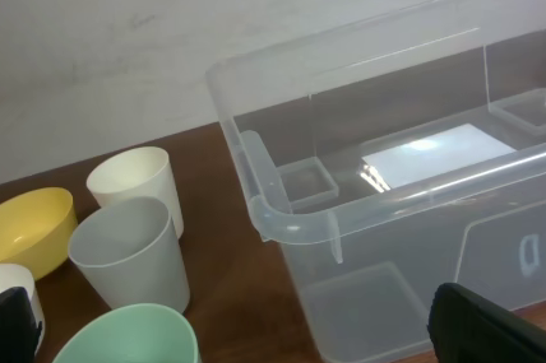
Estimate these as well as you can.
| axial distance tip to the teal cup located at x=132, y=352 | 9.1 cm |
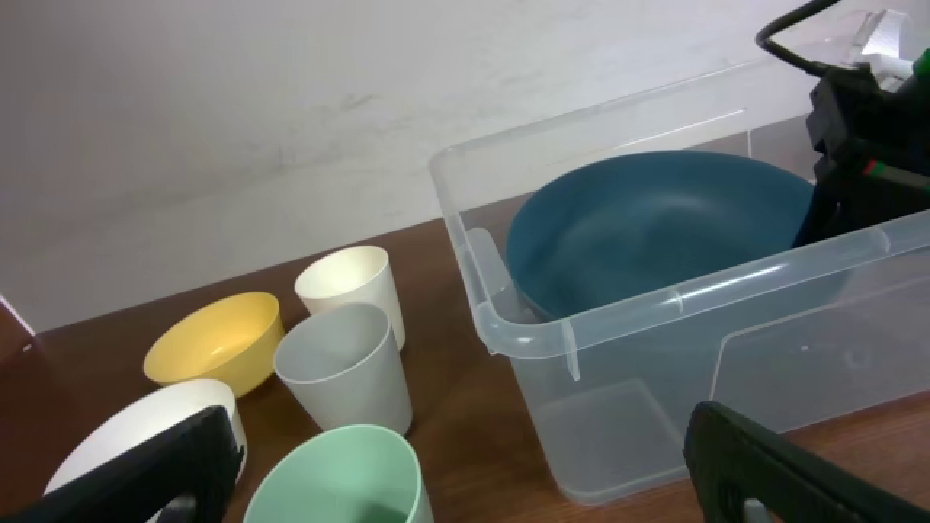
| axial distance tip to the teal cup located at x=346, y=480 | 9.1 cm |
